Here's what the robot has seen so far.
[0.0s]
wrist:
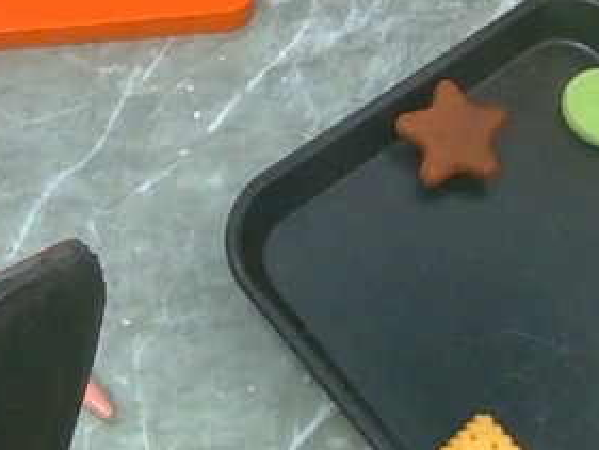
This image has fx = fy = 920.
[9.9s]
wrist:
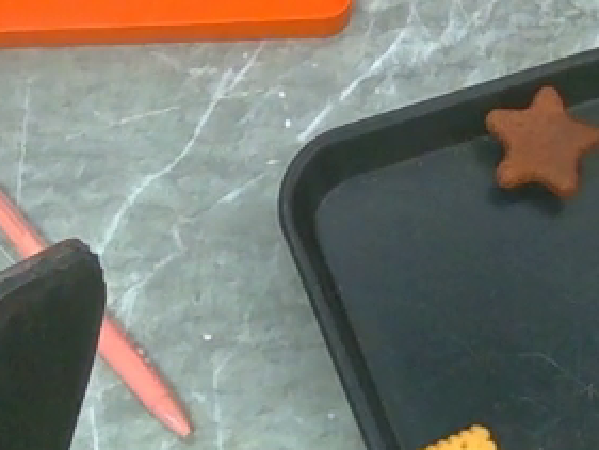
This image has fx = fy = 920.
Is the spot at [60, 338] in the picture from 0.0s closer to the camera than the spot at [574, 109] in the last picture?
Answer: Yep
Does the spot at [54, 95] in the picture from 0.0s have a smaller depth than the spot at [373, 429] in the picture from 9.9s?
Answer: Nope
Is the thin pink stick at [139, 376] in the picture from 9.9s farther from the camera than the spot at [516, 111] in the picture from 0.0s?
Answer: Nope
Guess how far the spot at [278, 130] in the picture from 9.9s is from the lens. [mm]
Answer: Roughly 423 mm
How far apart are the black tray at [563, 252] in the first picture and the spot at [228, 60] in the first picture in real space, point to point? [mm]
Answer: Roughly 186 mm
